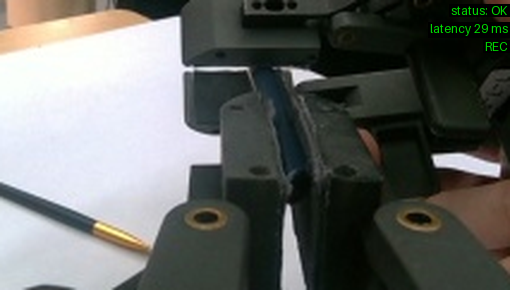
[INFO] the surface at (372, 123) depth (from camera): 18.2cm.
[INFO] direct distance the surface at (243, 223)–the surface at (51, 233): 24.1cm.
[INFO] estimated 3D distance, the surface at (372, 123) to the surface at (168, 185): 19.1cm.
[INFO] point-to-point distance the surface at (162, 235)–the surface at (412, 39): 10.7cm.
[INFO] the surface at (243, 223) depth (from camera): 7.4cm.
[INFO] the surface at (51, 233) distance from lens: 28.5cm.
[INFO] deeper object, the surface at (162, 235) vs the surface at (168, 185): The surface at (168, 185).
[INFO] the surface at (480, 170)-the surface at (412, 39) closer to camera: The surface at (412, 39).
